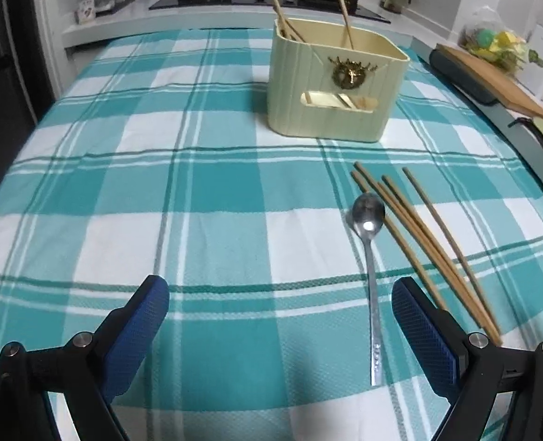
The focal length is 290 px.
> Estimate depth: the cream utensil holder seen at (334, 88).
approx. 29.5 centimetres
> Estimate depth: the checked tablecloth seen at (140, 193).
approx. 27.1 centimetres
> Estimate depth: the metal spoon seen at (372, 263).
approx. 24.5 centimetres
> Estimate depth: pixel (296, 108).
approx. 31.7 centimetres
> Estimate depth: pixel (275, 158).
approx. 32.1 centimetres
